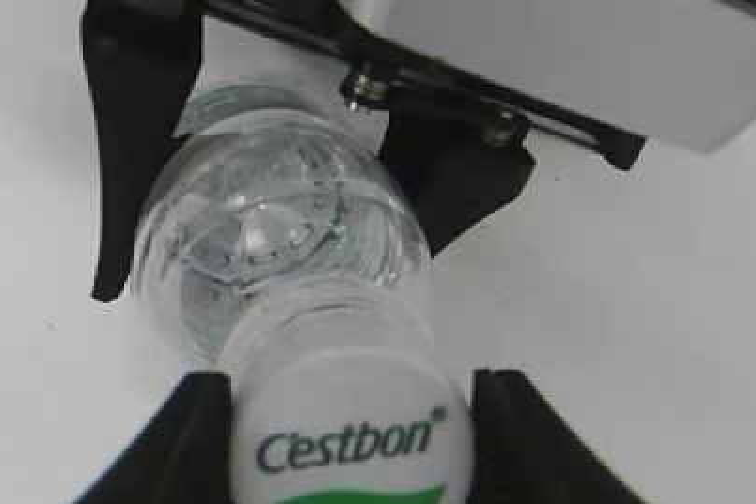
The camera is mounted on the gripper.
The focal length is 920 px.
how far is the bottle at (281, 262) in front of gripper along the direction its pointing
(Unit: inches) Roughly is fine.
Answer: 2
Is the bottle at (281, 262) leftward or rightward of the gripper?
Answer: left
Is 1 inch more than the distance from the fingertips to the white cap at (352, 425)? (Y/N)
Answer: Y
